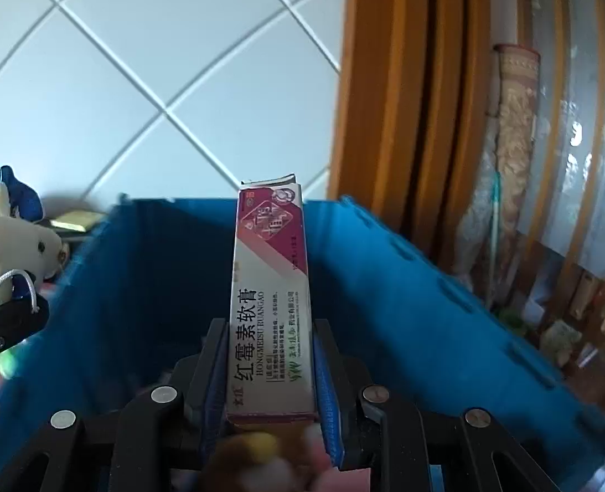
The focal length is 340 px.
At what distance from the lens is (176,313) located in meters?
0.600

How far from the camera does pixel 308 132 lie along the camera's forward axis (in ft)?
2.900

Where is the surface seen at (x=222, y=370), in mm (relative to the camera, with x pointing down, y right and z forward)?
(38, -23, 96)

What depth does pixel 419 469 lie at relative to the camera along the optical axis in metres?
0.054

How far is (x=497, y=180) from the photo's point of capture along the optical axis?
40.77 inches

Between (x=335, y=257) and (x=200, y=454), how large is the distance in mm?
549

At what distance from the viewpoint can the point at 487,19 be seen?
0.771 metres

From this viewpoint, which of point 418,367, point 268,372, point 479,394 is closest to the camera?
point 268,372

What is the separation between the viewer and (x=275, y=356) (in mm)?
103

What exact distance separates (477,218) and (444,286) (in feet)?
2.681

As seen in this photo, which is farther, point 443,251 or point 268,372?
point 443,251

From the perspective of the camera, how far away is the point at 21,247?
0.109 metres

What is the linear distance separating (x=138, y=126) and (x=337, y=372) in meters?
0.812

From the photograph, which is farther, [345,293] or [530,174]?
[530,174]

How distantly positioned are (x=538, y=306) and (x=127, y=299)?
1.511 metres

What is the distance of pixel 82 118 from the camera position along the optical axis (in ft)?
2.133

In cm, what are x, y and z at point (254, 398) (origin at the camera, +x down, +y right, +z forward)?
(4.6, -1.4, 9.5)

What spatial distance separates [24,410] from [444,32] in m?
1.066

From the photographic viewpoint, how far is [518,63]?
87.4 cm

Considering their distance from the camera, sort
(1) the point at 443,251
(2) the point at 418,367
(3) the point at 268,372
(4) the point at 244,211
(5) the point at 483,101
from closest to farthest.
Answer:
1. (3) the point at 268,372
2. (4) the point at 244,211
3. (2) the point at 418,367
4. (5) the point at 483,101
5. (1) the point at 443,251

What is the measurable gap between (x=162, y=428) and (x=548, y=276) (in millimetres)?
1552

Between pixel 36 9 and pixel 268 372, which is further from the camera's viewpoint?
pixel 36 9

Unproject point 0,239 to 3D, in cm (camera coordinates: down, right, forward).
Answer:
(-0.2, -12.3, 9.9)
